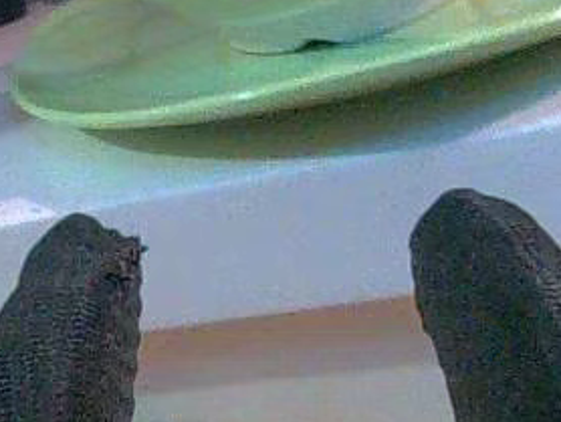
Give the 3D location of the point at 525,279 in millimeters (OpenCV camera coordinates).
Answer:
(24, 7, 80)

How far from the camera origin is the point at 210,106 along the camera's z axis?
0.18m

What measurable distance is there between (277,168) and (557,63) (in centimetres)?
6.8

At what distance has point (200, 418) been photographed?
0.759 ft

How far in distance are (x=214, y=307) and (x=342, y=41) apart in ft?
0.25

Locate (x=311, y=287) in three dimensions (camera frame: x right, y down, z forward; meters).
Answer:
(0.007, 0.018, 0.192)

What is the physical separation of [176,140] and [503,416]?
0.14 meters

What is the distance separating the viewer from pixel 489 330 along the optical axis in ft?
0.27

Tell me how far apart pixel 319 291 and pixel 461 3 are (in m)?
0.09

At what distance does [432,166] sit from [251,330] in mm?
67

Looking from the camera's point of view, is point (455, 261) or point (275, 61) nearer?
point (455, 261)

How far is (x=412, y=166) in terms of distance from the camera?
174 millimetres

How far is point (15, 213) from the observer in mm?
200

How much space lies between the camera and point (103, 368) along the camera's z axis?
80 millimetres

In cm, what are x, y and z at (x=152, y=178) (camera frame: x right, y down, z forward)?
(-3.1, -0.8, 19.4)

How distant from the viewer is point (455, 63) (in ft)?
0.56

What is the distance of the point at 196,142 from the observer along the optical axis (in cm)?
20.3

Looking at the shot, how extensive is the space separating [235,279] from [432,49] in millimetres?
70

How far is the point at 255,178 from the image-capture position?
0.593 feet
